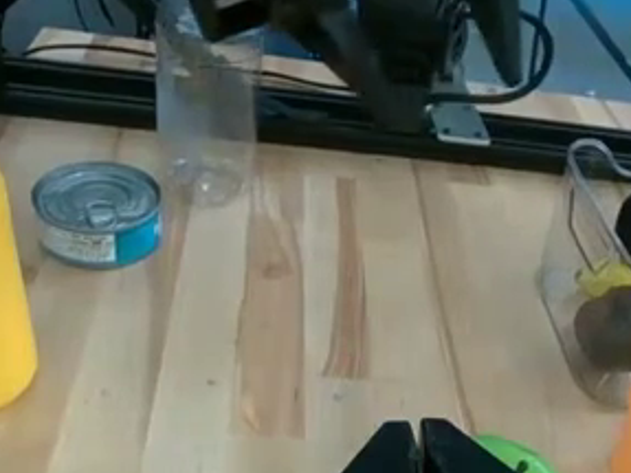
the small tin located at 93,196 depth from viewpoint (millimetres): 489
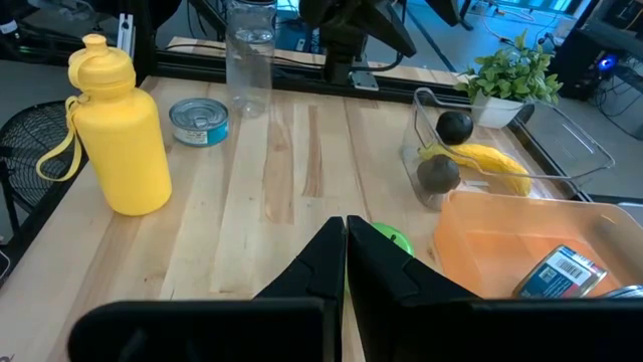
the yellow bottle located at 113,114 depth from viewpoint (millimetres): 294
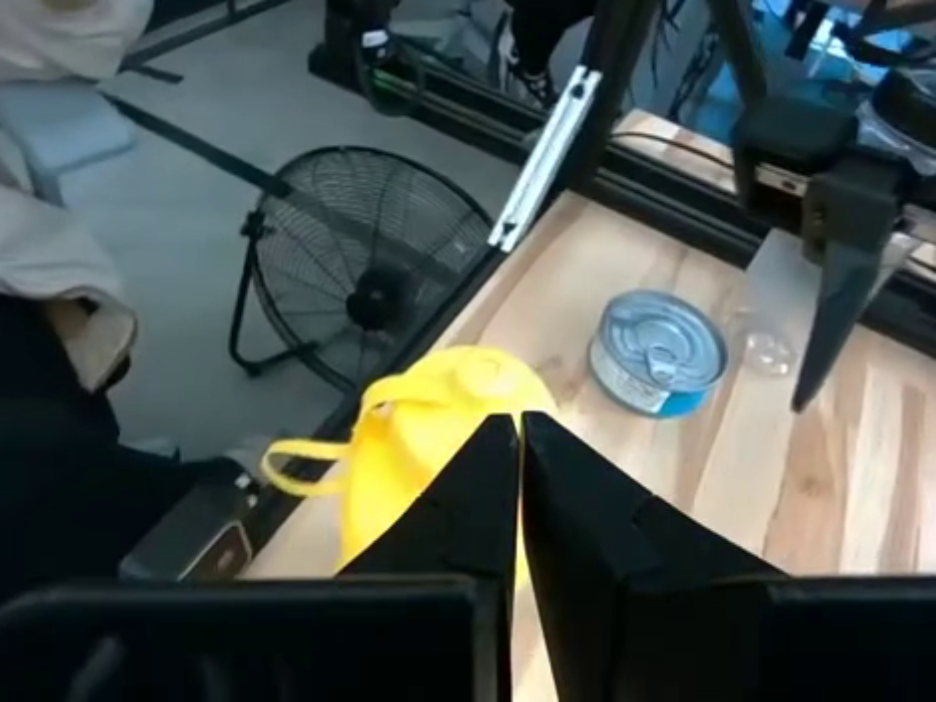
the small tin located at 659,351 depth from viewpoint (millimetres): 416
